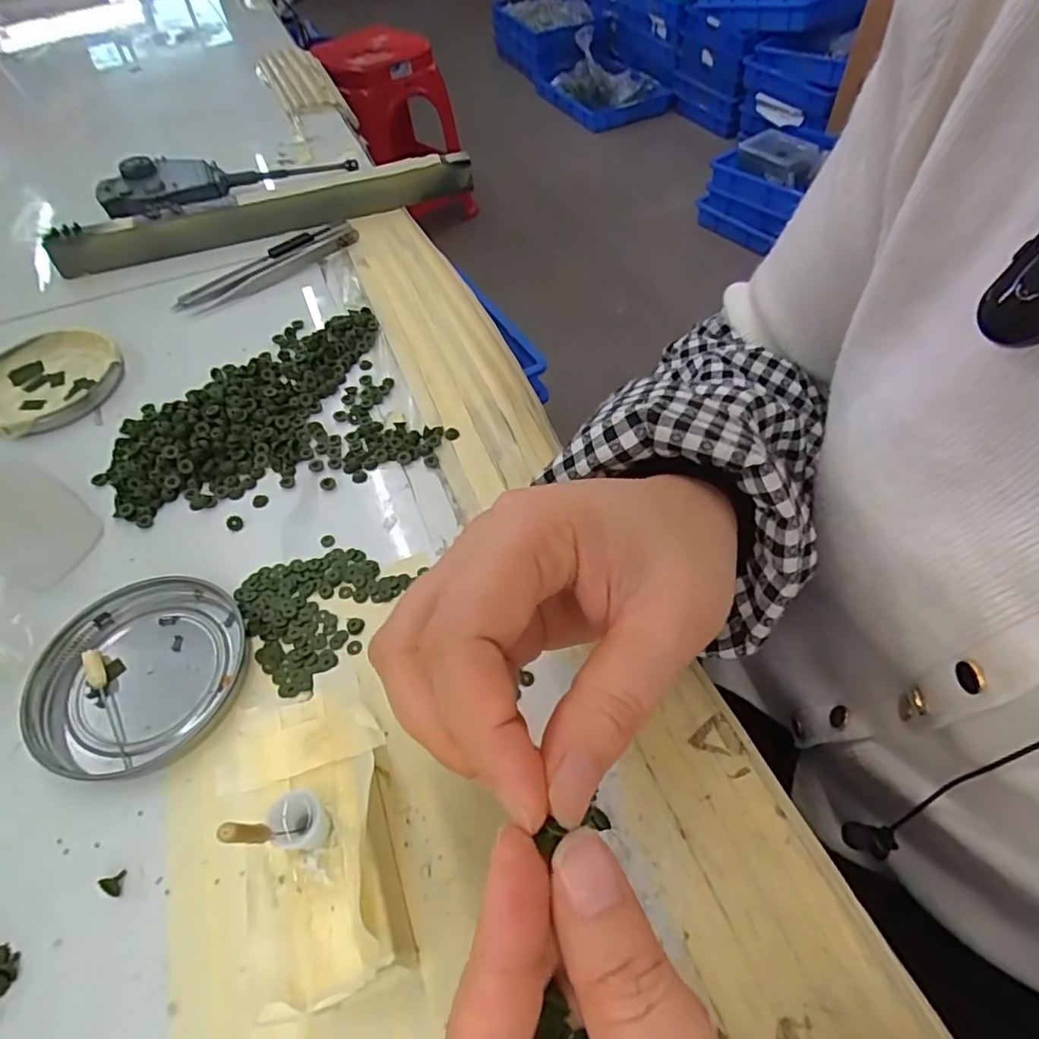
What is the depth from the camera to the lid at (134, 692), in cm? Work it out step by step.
Edges: (27, 676), (244, 676)
Real size across the line of sight ≈ 8.5 cm
Size in the image = 244 − 27 = 217 px
Focal length ≈ 600 px
Depth = focal length × real size ÷ size in the image = 600 × 8.5 ÷ 217 = 23.5 cm
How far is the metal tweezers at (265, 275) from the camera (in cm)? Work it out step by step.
Edges: (174, 310), (353, 227)
Real size across the line of sight ≈ 13.3 cm
Size in the image = √((353 − 174)² + (310 − 227)²) = 197 px
Depth = focal length × real size ÷ size in the image = 600 × 13.3 ÷ 197 = 40.5 cm
